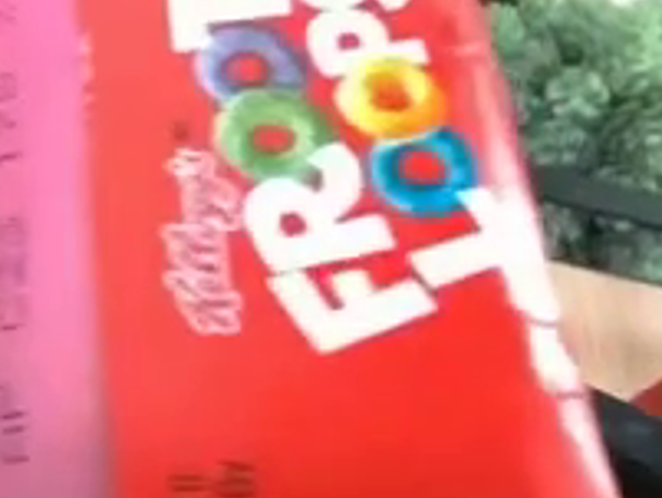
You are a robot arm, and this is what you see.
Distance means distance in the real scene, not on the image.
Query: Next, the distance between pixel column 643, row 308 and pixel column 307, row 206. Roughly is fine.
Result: Close to 0.26 metres.
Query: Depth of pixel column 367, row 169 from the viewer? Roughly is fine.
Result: Looks like 0.07 metres.
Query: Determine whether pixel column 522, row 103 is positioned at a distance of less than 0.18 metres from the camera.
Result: No.
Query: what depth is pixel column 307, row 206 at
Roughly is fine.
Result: Estimated at 0.07 metres.
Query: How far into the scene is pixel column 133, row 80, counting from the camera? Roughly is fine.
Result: 0.07 metres, roughly.
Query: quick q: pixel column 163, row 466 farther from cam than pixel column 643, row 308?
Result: No.
